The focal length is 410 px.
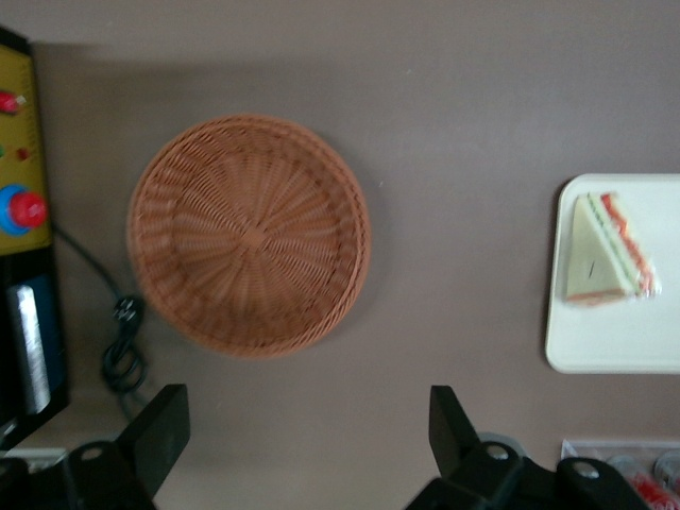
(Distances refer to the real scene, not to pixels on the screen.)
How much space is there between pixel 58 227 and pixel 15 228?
7.4 cm

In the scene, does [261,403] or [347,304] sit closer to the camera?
[347,304]

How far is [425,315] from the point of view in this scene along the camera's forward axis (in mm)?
560

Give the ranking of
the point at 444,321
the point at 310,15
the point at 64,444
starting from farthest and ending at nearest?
the point at 64,444, the point at 444,321, the point at 310,15

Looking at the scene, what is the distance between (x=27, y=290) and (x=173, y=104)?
0.915ft

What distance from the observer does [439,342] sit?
0.566 m

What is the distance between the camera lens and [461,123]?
0.517 meters

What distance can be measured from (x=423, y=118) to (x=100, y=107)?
410mm

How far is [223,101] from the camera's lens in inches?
20.34

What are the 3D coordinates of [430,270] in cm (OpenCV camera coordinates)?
(11.7, 1.3, 55.0)

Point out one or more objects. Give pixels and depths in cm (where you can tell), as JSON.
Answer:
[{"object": "cable", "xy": [122, 352]}, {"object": "round orange-brown wicker basket", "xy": [250, 235], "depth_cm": 53.2}, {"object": "sandwich", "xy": [606, 254], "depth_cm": 47.0}, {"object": "red button", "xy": [21, 207], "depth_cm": 46.9}, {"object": "cream tray", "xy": [627, 344], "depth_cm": 55.8}]

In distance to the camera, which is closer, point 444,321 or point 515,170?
point 515,170

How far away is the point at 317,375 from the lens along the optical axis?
57.7 centimetres

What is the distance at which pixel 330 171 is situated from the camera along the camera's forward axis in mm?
480

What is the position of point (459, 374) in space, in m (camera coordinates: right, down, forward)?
(0.163, 0.159, 0.574)

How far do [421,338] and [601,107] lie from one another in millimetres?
372

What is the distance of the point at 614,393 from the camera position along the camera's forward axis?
57.4cm

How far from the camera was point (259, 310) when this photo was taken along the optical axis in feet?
1.799
